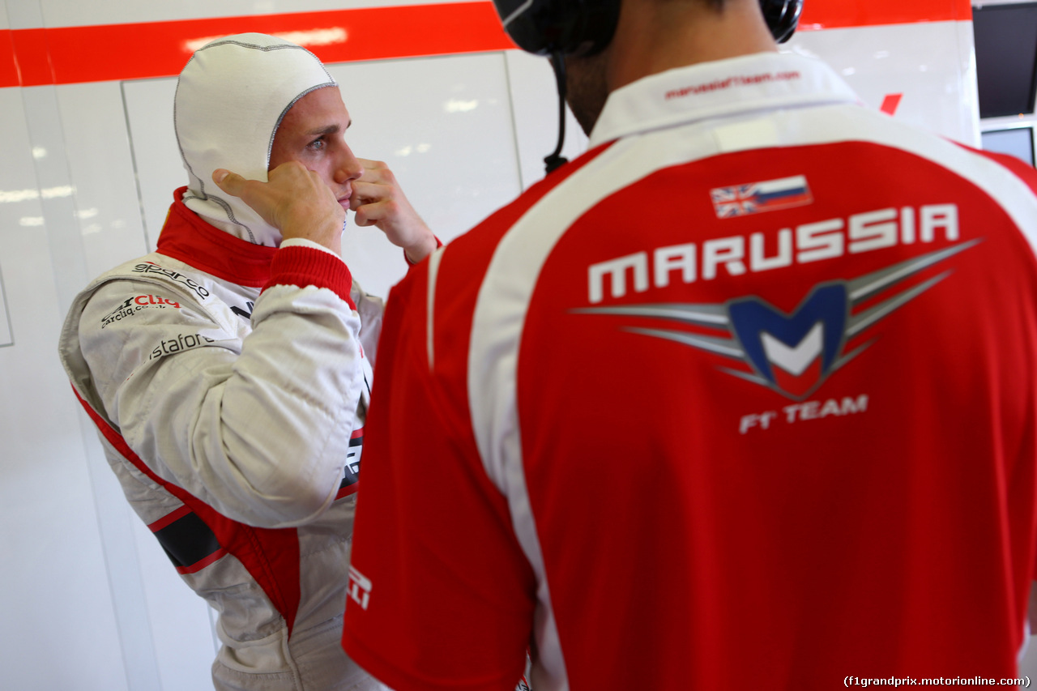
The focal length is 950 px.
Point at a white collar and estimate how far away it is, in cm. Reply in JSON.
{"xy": [718, 93], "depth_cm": 67.7}
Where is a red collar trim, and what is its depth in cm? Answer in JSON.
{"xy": [213, 247], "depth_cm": 117.3}
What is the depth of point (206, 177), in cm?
120.4
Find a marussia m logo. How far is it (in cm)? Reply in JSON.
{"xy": [795, 333], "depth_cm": 65.3}
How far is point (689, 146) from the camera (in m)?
0.671
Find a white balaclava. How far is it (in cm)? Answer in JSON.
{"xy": [237, 121], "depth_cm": 117.1}
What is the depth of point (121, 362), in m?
1.013
